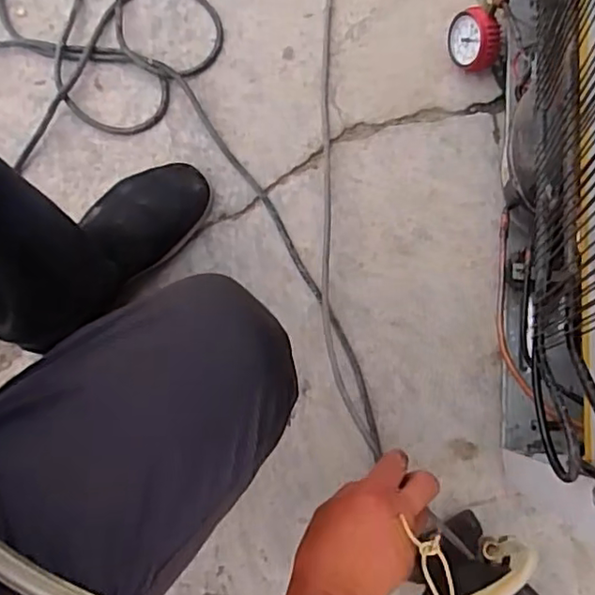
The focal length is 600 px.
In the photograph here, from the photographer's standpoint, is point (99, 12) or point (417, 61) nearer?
point (417, 61)

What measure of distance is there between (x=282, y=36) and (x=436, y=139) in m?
0.235

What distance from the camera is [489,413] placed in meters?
0.624

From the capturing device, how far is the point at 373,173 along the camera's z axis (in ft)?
2.301

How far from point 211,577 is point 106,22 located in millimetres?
680

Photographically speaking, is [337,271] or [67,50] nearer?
[337,271]

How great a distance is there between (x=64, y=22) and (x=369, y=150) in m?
0.425

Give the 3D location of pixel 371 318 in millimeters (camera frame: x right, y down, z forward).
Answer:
(84, 23, 660)

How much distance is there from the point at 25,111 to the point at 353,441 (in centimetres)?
57.2

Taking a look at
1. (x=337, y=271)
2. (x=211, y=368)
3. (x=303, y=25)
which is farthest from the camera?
(x=303, y=25)

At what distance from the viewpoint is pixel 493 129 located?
68.4cm

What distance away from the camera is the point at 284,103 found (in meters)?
0.737

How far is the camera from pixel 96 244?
2.041ft

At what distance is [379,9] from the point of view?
0.743m

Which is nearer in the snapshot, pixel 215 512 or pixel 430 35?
pixel 215 512

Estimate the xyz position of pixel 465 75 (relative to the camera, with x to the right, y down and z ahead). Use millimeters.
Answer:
(208, -272, 712)

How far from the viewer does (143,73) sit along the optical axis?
767 millimetres

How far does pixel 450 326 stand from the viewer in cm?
64.9

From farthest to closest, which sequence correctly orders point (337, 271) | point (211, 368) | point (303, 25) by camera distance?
1. point (303, 25)
2. point (337, 271)
3. point (211, 368)

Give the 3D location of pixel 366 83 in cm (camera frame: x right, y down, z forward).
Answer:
(8.8, -26.3, 73.1)

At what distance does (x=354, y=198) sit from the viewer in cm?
69.8

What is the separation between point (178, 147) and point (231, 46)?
14.9 cm

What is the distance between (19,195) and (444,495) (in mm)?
496
